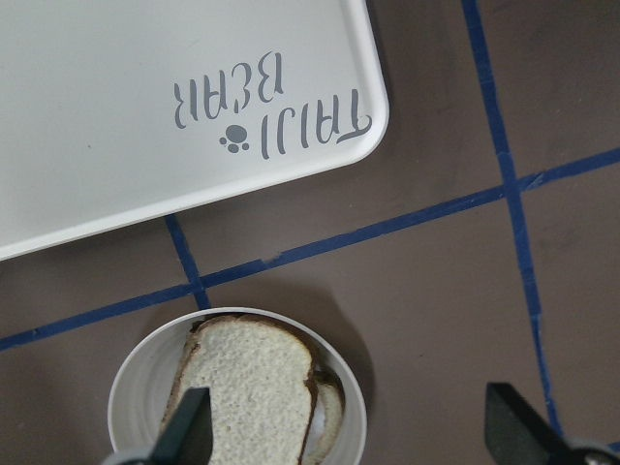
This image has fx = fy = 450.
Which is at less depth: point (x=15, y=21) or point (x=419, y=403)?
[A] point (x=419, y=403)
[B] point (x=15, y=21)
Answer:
[B] point (x=15, y=21)
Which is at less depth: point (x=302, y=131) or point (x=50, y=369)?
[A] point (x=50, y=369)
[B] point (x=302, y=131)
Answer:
[B] point (x=302, y=131)
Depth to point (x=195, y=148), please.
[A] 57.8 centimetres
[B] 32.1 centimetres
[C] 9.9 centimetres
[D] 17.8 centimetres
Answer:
[B] 32.1 centimetres
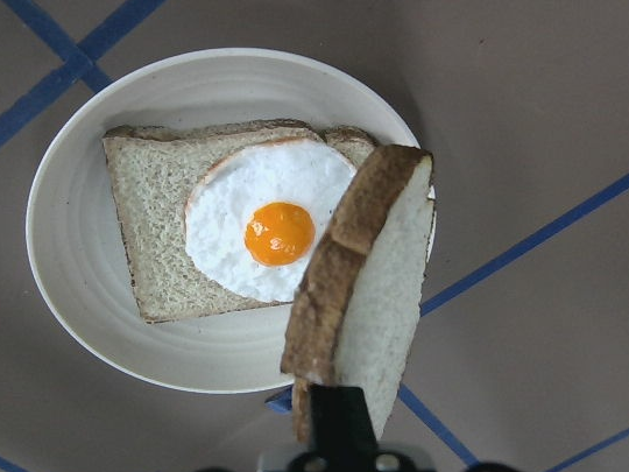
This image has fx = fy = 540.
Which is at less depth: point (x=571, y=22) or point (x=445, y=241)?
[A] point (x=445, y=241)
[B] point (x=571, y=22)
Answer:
[B] point (x=571, y=22)
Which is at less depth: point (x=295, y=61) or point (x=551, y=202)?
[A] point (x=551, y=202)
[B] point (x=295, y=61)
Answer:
[B] point (x=295, y=61)
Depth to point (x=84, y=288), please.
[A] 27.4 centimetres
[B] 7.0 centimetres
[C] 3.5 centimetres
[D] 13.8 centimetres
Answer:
[A] 27.4 centimetres
